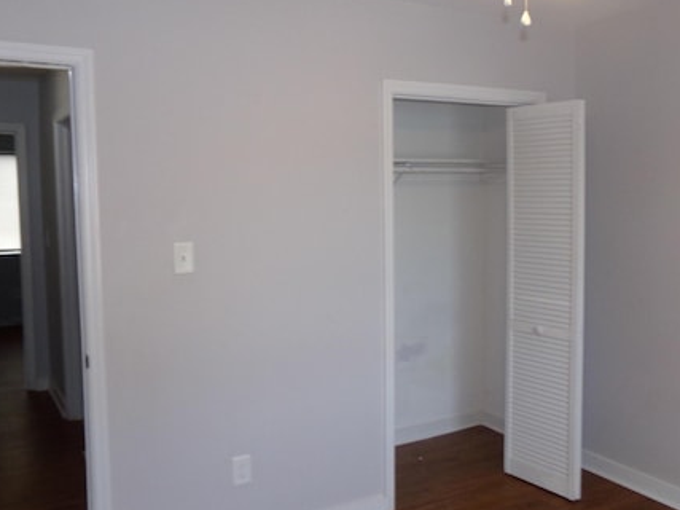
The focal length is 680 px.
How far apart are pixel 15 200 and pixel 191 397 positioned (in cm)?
643

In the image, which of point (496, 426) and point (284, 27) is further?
point (496, 426)

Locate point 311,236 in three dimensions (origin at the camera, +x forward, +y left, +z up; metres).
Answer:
(3.00, 0.13, 0.08)

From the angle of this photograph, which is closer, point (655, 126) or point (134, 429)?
point (134, 429)

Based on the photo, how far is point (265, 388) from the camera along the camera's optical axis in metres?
2.96

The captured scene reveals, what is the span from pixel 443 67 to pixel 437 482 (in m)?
2.15

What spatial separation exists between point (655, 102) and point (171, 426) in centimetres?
268

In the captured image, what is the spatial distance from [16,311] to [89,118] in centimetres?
668

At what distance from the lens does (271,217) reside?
2899mm

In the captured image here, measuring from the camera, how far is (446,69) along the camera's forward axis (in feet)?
10.8

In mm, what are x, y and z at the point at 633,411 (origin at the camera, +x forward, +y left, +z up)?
(3487, -1510, -807)

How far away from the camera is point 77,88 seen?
2502 millimetres

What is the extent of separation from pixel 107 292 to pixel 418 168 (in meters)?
2.00

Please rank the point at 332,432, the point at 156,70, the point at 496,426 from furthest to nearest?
the point at 496,426 → the point at 332,432 → the point at 156,70

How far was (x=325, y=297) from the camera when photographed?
3.06 m

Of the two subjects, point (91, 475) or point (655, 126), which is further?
point (655, 126)

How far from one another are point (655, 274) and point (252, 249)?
6.46 feet

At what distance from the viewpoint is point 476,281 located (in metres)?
4.35

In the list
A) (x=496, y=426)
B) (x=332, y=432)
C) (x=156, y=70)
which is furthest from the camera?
(x=496, y=426)

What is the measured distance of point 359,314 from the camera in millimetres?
3148

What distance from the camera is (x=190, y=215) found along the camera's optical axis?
2.73 m

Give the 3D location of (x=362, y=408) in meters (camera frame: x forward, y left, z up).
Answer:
(3.21, -0.11, -0.72)

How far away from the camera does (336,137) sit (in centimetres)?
302
